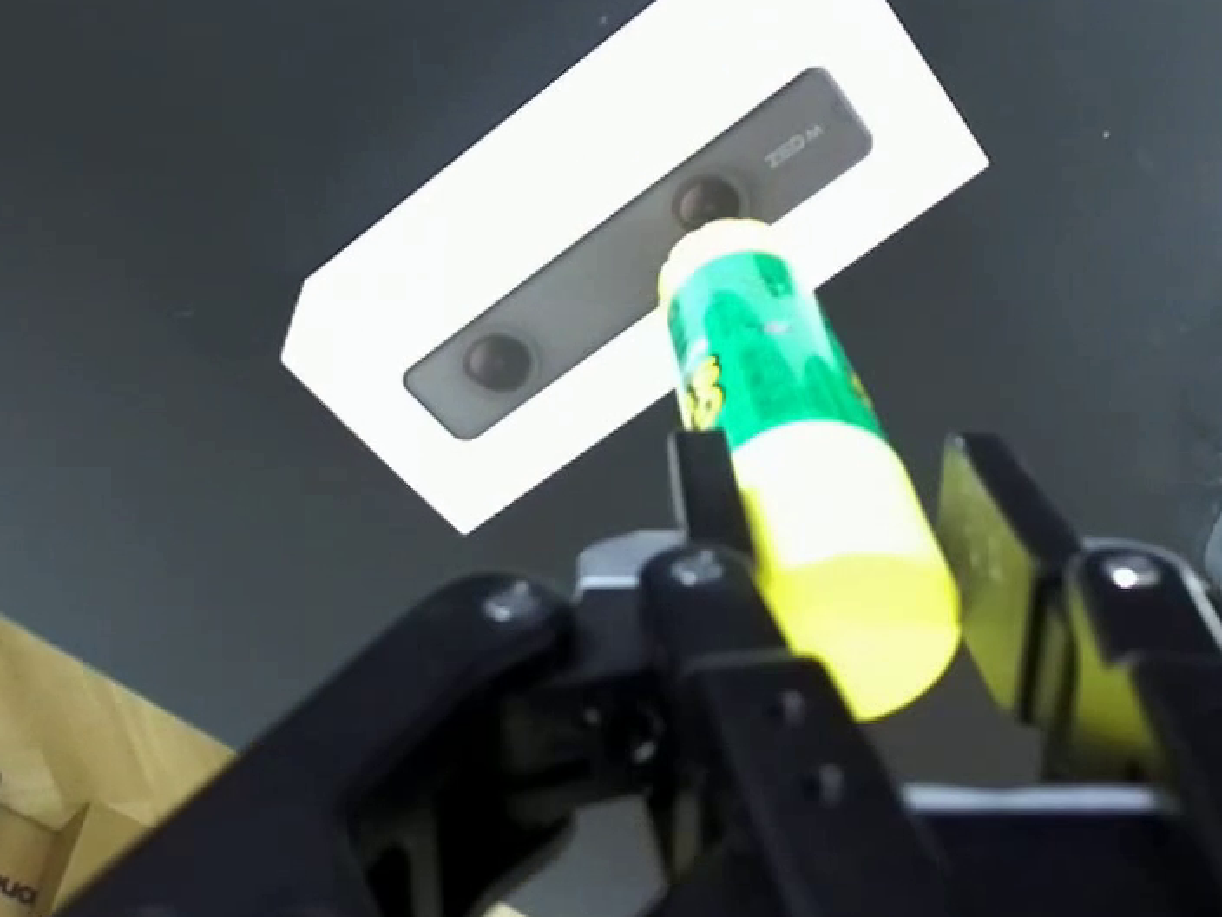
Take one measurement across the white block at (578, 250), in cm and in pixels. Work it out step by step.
Real size ≈ 15.3 cm
Edge pixels: (339, 420), (900, 22)
Size in pixels = √((900 − 339)² + (420 − 22)²) = 688 px
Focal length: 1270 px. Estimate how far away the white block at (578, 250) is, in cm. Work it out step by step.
Depth = focal length × real size / size in pixels = 1270 × 15.3 / 688 = 28.2 cm
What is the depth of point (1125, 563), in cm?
12.9
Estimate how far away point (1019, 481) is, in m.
0.152
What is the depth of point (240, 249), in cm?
32.8
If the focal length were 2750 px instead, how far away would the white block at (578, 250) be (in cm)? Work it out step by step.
Depth = focal length × real size / size in pixels = 2750 × 15.3 / 688 = 61.2 cm
